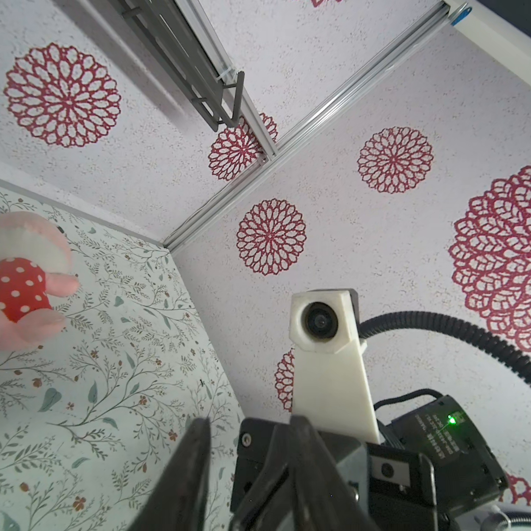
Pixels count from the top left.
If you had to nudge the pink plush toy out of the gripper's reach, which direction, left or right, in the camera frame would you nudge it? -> left
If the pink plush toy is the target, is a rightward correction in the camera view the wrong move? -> yes
